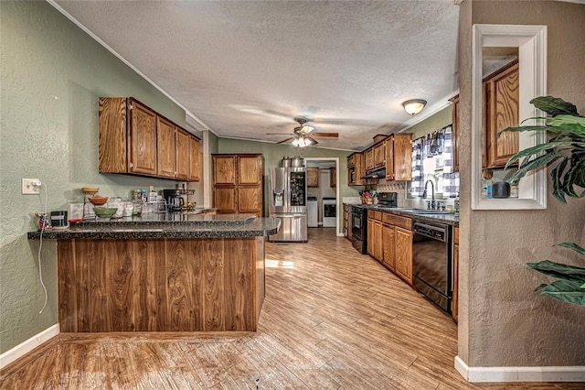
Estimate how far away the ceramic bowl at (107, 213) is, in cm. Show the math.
Endpoints: (93, 209), (116, 211)
Real span ≈ 22.1 cm
Apparent span = √((116 − 93)² + (211 − 209)²) = 23 px
Focal length ≈ 260 px
Depth = focal length × real span / apparent span = 260 × 22.1 / 23 = 249.8 cm
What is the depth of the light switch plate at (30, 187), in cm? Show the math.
Endpoints: (21, 186), (39, 186)
Real span ≈ 13.2 cm
Apparent span = 39 − 21 = 18 px
Depth = focal length × real span / apparent span = 260 × 13.2 / 18 = 190.7 cm
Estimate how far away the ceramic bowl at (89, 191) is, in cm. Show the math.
Endpoints: (80, 190), (99, 190)
Real span ≈ 16.9 cm
Apparent span = 99 − 80 = 19 px
Depth = focal length × real span / apparent span = 260 × 16.9 / 19 = 231.3 cm
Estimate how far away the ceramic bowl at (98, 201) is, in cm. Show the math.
Endpoints: (88, 199), (108, 198)
Real span ≈ 17.9 cm
Apparent span = √((108 − 88)² + (199 − 198)²) = 20 px
Depth = focal length × real span / apparent span = 260 × 17.9 / 20 = 232.7 cm
